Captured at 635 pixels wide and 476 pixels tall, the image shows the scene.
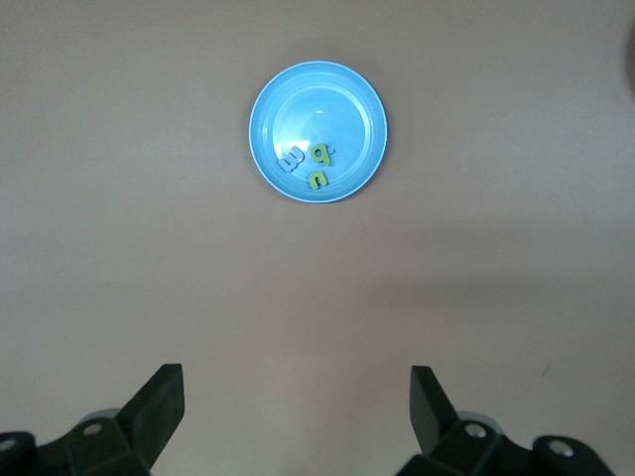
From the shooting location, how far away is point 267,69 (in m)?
0.566

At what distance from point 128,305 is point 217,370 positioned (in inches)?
7.20

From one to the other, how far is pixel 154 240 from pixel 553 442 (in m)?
0.614

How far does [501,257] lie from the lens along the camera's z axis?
58.8cm

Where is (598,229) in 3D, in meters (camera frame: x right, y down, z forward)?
(0.419, -0.019, 0.574)

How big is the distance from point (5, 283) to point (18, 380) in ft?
0.572

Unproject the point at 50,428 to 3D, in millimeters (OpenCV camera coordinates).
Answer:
(-480, 331, 677)

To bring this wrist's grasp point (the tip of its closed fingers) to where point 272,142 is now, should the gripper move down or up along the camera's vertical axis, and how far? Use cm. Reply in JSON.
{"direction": "up", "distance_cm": 21.2}

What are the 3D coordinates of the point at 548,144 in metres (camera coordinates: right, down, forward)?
(0.334, -0.144, 0.559)

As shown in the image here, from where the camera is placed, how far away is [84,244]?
2.042ft

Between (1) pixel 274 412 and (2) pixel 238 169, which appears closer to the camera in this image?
(2) pixel 238 169

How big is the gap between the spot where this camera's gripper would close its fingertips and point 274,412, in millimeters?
539

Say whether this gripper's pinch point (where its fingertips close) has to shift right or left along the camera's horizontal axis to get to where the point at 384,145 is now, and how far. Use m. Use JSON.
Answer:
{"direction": "right", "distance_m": 0.101}

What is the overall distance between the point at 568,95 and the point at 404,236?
0.307m

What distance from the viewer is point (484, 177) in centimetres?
57.1

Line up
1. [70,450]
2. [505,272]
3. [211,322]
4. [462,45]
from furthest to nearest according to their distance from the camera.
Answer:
1. [211,322]
2. [505,272]
3. [462,45]
4. [70,450]

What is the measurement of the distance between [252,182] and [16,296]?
1.475ft

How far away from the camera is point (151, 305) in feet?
2.074

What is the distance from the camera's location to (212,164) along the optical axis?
59.1 centimetres

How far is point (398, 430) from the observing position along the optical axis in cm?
64.1

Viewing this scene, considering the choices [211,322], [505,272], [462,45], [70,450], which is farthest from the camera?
[211,322]

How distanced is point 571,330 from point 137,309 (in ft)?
2.299

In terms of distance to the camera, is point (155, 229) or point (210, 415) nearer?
point (155, 229)

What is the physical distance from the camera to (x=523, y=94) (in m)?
0.551

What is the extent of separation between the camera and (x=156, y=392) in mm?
127

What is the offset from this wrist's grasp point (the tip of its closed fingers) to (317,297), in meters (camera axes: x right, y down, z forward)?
(0.006, 0.027, 0.450)
